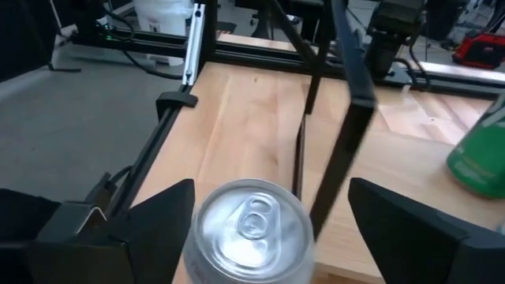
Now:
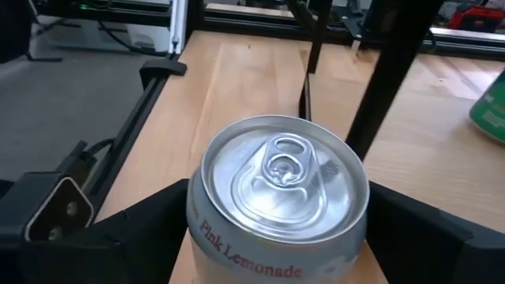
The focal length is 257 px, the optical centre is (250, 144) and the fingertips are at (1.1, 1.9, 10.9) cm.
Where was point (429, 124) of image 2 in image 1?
[409, 169]
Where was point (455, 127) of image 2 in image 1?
[433, 173]
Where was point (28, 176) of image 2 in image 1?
[66, 205]
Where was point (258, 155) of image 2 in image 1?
[237, 212]
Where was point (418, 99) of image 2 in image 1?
[402, 143]
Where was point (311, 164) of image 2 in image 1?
[274, 222]
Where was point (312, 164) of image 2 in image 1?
[275, 221]
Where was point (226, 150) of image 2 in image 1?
[215, 205]
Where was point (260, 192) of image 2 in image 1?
[234, 241]
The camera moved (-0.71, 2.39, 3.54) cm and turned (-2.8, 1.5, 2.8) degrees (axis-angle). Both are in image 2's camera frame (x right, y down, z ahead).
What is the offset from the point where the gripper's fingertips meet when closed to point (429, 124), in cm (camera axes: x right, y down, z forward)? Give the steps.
Same point in image 1: (409, 169)
Lens distortion: small
With the camera's turn undone = (409, 169) rotated by (2.8, -1.5, -2.8) degrees = (400, 149)
Shift in x = 400 − 429 = -29 px
Pixels from centre = 400 − 250 = 150 px
Depth = (focal length × move right − pixels from centre × move ahead) ÷ shift = (257 × (-0.71) − 150 × 3.54) ÷ (-29) = (-182.47 − 531) ÷ (-29) = -713.47 ÷ (-29) = 24.6 cm
Right of the camera ≈ 17.3 cm
Down from the camera ≈ -1.9 cm
From the fingertips = (right, down, depth) − fingertips = (17.3, -1.9, 24.6) − (1.1, 1.9, 10.9) = (16.2, -3.8, 13.7) cm
Between the fingers? no
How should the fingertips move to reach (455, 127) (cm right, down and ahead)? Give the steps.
Same point in image 1: (433, 173)
Lens distortion: small
With the camera's turn undone = (433, 173) rotated by (2.8, -1.5, -2.8) degrees = (423, 151)
Shift in x = 423 − 455 = -32 px
Pixels from centre = 423 − 250 = 173 px
Depth = (focal length × move right − pixels from centre × move ahead) ÷ shift = (257 × (-0.71) − 173 × 3.54) ÷ (-32) = (-182.47 − 612.42) ÷ (-32) = -794.89 ÷ (-32) = 24.8 cm
Right of the camera ≈ 20.1 cm
Down from the camera ≈ -1.6 cm
From the fingertips = (right, down, depth) − fingertips = (20.1, -1.6, 24.8) − (1.1, 1.9, 10.9) = (19.0, -3.5, 13.9) cm
Between the fingers? no
